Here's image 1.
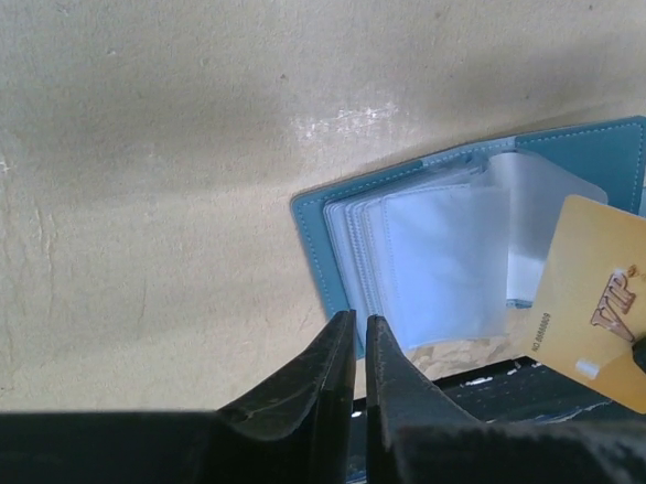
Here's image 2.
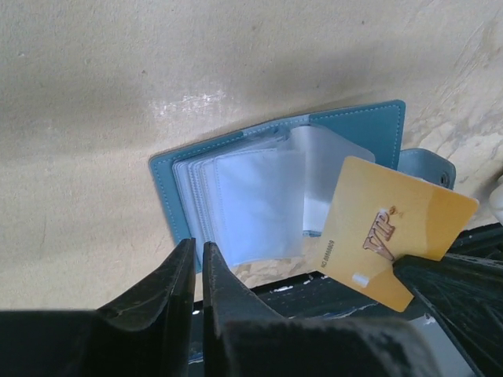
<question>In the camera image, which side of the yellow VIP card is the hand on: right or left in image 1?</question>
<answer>Left.</answer>
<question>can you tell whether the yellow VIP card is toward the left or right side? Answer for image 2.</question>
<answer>Right.</answer>
